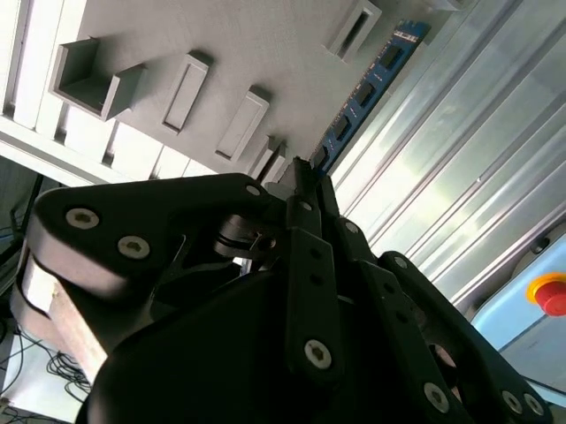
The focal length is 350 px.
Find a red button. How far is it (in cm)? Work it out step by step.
Pixel: (551, 295)
Opposite edges: (550, 283), (550, 315)
Span in pixels = 315 − 283 = 32 px
Physical span ≈ 2.7 cm
Distance from the camera = focal length × physical span ÷ span in pixels = 350 × 2.7 ÷ 32 = 29.5 cm
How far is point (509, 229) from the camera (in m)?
0.314
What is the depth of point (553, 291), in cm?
28.7
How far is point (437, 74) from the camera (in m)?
0.249
